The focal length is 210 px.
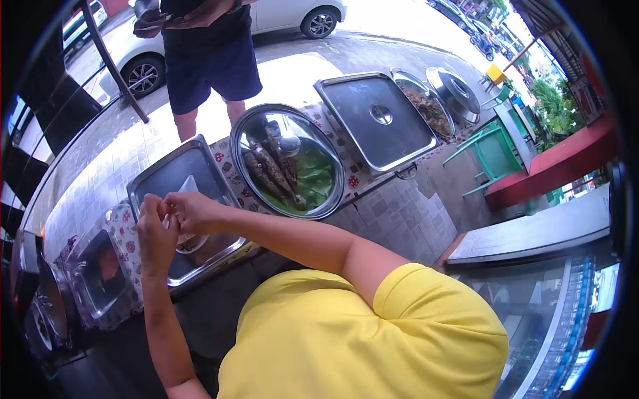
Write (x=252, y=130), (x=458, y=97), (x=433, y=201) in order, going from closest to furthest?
(x=252, y=130) < (x=458, y=97) < (x=433, y=201)

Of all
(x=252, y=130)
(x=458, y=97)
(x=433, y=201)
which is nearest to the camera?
(x=252, y=130)

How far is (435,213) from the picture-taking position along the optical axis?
1.64 metres

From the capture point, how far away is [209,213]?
27.5 cm

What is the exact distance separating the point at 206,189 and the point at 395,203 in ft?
4.81

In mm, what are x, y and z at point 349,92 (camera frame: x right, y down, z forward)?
(117, -360, 562)

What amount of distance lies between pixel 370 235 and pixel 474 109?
1.10 m

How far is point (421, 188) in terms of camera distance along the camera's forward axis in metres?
1.68

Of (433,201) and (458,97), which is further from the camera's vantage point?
(433,201)

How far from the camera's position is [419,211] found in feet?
5.28

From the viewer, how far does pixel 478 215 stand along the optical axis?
6.316ft

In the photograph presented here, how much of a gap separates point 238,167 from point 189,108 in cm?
65.7

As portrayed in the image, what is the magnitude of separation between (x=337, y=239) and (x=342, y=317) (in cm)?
12.8

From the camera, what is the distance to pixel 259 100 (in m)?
1.63

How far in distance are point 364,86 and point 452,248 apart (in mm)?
1636

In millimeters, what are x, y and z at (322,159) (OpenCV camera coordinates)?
(29, -131, 550)

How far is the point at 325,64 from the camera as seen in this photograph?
1790 mm

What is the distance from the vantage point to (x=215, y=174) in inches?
17.35

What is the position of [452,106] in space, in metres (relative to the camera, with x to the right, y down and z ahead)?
(0.666, -0.478, 0.716)

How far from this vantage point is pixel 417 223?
1571mm

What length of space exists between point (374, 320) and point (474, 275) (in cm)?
160.4
